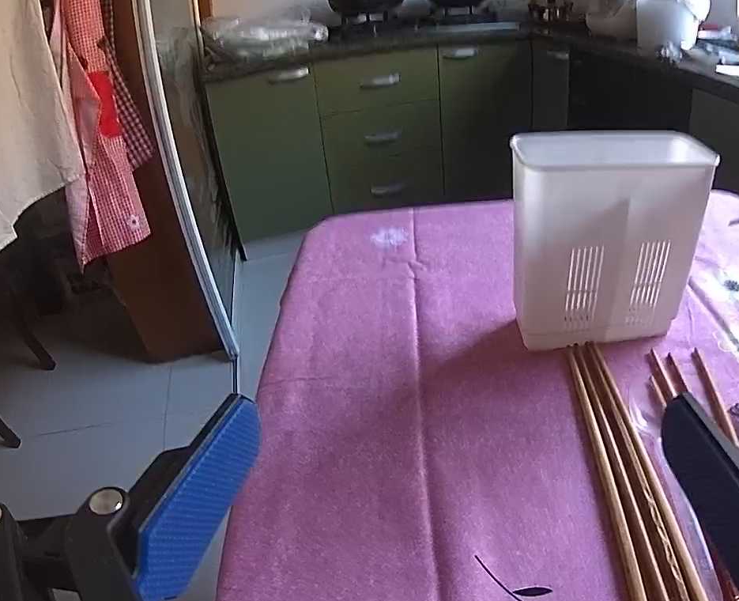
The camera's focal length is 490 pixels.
Would you say the white slotted utensil holder at pixel column 612, row 241 sits under 13 cm away from the camera? Reply YES or NO.
NO
Is the spot at pixel column 607, row 138 or the spot at pixel column 235, row 85 the nearer one?
The spot at pixel column 607, row 138
From where this photo was taken, how far away is the spot at pixel column 624, row 209?
Around 28 cm
